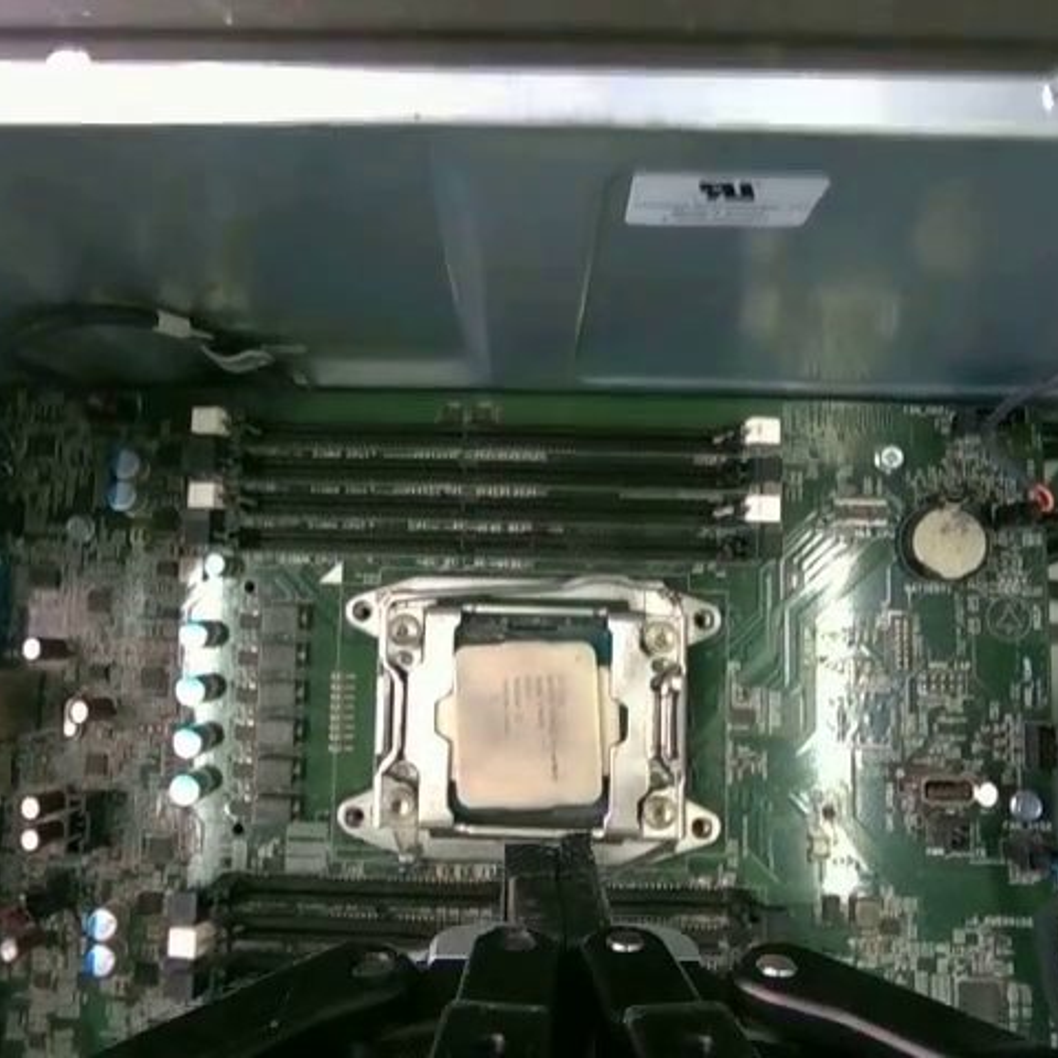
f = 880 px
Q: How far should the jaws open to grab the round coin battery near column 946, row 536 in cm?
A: 2.2
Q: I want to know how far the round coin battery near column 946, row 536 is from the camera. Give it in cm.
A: 23.6
